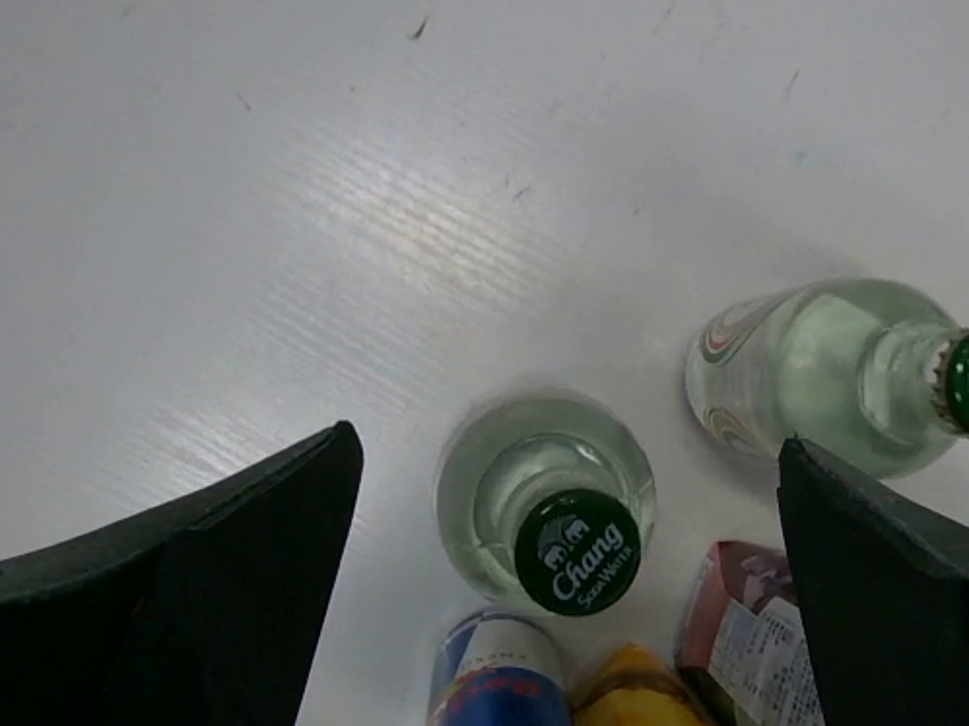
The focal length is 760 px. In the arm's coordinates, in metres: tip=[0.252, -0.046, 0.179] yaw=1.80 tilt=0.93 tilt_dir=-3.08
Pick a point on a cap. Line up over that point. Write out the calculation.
Cap: pixel (575, 544)
Going straight down, the gripper lands at: (540, 435)
Gap right in the picture ~ 0.003 m
Gap up in the picture ~ -0.020 m
Picture right, in the arm's axes = (cos(yaw), sin(yaw)) = (cos(1.80), sin(1.80)) = (-0.227, 0.974)
Picture up, in the arm's axes = (-sin(yaw), cos(yaw)) = (-0.974, -0.227)
Move = gap right * picture right + gap up * picture up = 0.003 * (-0.227, 0.974) + (-0.020) * (-0.974, -0.227) = (0.019, 0.007) m
Target = tip + move = (0.252, -0.046) + (0.019, 0.007) = (0.271, -0.039) m
Distance to move = sqrt(0.019**2 + 0.007**2) = 0.02025 m
Lined up before moving (within 0.02 m)? 0.02025 >= 0.02, so no
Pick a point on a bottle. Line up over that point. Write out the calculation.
Bottle: pixel (546, 492)
Going straight down, the gripper lands at: (540, 435)
Gap right in the picture ~ -0.002 m
Gap up in the picture ~ -0.011 m
Picture right, in the arm's axes = (cos(yaw), sin(yaw)) = (cos(1.80), sin(1.80)) = (-0.227, 0.974)
Picture up, in the arm's axes = (-sin(yaw), cos(yaw)) = (-0.974, -0.227)
Move = gap right * picture right + gap up * picture up = -0.002 * (-0.227, 0.974) + (-0.011) * (-0.974, -0.227) = (0.011, 0.001) m
Target = tip + move = (0.252, -0.046) + (0.011, 0.001) = (0.263, -0.045) m
Distance to move = sqrt(0.011**2 + 0.001**2) = 0.011 m
Lined up before moving (within 0.02 m)? 0.011 < 0.02, so yes
